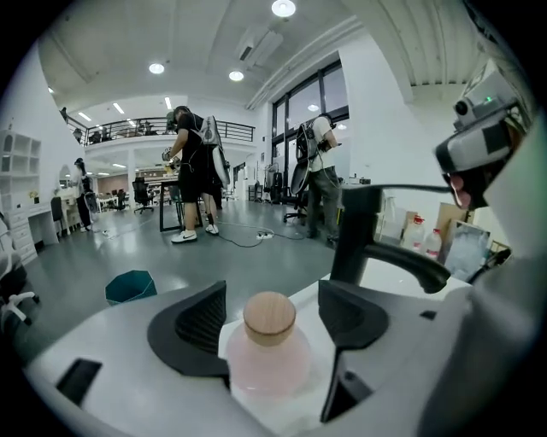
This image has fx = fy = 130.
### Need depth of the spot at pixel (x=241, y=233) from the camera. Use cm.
186.4 cm

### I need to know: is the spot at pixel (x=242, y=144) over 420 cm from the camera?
yes

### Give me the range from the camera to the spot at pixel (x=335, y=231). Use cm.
145.7 cm

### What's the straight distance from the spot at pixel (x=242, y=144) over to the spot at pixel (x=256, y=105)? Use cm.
217.1 cm

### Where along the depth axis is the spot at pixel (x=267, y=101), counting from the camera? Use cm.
459.1 cm

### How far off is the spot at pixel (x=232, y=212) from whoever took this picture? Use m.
3.424 m

